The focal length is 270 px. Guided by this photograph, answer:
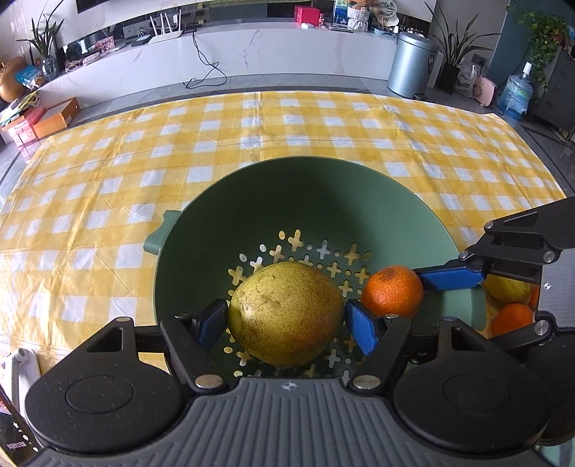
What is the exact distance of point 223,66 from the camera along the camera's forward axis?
4.288ft

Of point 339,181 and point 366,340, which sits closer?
point 366,340

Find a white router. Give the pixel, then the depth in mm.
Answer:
[165, 34], 1131 mm

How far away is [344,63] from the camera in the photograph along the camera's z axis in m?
1.374

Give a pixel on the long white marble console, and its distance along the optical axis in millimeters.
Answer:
[251, 58], 1290 millimeters

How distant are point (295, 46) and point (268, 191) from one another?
1.516 m

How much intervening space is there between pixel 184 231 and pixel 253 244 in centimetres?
7.8

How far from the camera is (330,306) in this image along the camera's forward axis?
0.133m

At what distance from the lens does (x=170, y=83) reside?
1312 mm

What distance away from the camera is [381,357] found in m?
0.070

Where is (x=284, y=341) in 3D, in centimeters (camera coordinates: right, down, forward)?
(-0.2, 4.9, 12.3)

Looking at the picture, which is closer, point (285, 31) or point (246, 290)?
point (246, 290)

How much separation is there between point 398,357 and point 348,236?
0.180m

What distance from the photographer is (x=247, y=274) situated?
23.2 centimetres

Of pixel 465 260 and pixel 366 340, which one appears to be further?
pixel 465 260

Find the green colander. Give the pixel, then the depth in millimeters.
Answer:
(316,200), 227 millimeters

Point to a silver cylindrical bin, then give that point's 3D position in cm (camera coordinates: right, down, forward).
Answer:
[413, 64], at (71.3, -100.7, 117.6)

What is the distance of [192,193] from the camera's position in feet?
0.941

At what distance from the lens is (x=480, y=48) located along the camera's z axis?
1094 millimetres

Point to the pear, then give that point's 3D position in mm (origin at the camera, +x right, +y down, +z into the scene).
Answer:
(285, 312), at (-2, 34, 125)

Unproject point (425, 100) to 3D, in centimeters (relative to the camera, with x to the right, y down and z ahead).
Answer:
(85.4, -87.6, 135.2)

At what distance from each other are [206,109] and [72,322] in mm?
367

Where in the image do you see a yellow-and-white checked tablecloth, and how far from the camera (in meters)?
(251, 143), 0.341 meters
